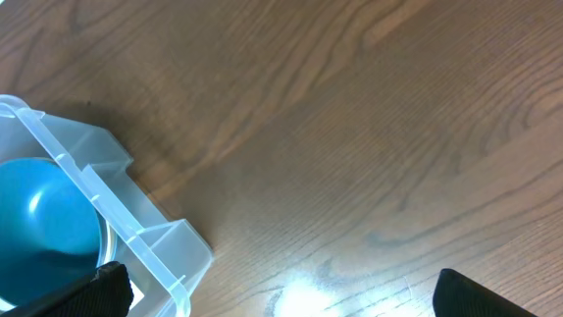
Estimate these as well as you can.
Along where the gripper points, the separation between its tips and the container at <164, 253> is 18 cm.
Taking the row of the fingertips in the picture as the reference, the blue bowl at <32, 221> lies above it.
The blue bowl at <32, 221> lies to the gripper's left.
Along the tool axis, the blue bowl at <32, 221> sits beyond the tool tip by 27 cm.
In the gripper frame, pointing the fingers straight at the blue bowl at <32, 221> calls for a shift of 32 cm to the left and 15 cm down.
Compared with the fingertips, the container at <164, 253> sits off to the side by 11 cm to the left.
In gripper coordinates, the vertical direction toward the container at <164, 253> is down.
